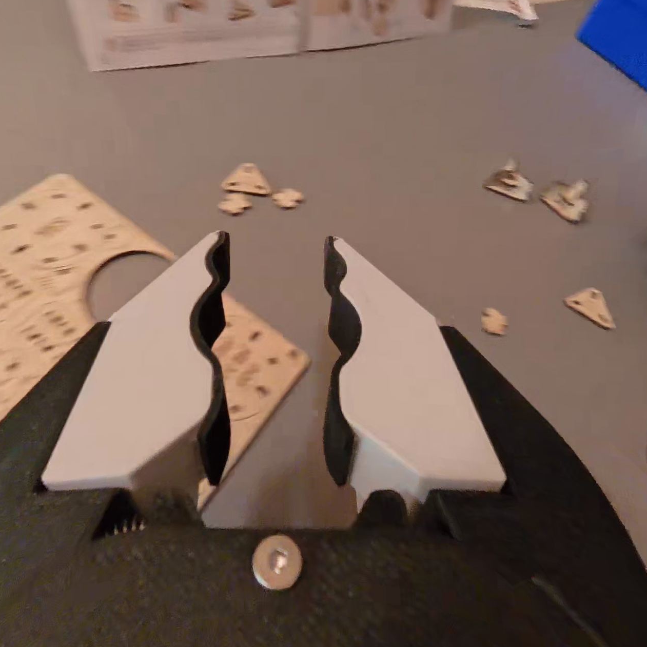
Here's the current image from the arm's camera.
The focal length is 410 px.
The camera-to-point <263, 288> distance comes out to 230 millimetres.
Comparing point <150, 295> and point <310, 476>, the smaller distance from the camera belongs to point <150, 295>.
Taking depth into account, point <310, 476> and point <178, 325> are 127 millimetres apart.
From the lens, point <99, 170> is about 234 millimetres away.
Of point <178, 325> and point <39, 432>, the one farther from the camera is point <178, 325>.
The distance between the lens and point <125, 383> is 77 millimetres.
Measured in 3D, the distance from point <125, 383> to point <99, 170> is 214 millimetres.
